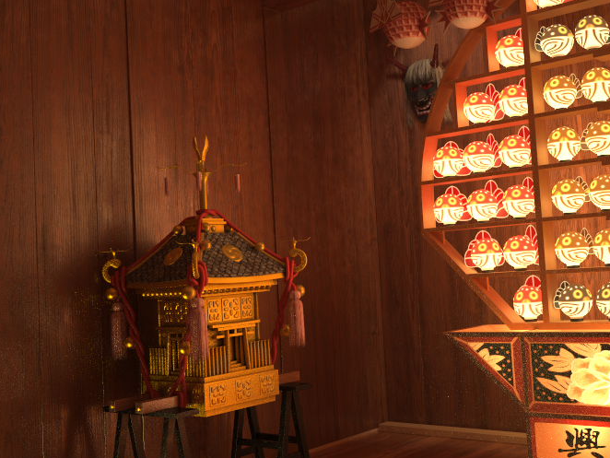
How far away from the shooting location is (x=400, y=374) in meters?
4.63

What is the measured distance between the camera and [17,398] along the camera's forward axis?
3182 millimetres

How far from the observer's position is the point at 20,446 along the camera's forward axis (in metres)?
3.18

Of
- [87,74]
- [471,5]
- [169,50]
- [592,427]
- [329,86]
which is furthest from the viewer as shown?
[329,86]

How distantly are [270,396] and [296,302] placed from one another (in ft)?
1.29

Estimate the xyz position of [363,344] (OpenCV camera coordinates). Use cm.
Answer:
(33, 65, 458)

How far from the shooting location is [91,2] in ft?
11.5

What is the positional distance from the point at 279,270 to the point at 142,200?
2.26 ft

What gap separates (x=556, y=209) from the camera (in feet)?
12.9

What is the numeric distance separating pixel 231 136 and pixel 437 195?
1191 millimetres

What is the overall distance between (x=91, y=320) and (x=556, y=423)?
1.89m

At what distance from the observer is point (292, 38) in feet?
14.3

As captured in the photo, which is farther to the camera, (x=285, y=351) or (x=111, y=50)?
(x=285, y=351)

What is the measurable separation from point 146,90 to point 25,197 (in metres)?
0.73

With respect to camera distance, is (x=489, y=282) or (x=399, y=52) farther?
(x=399, y=52)

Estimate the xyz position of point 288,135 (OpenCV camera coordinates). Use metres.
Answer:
(-0.08, -0.49, 4.28)

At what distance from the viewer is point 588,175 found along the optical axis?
12.5ft

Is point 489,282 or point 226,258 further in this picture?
point 489,282

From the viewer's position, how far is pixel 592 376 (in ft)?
9.96

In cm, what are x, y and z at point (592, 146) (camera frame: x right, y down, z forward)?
(115, -33, 316)

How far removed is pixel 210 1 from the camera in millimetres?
3974

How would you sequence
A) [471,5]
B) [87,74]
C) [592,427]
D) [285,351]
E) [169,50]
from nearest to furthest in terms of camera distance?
[592,427] → [471,5] → [87,74] → [169,50] → [285,351]

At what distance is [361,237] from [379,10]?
1481 mm
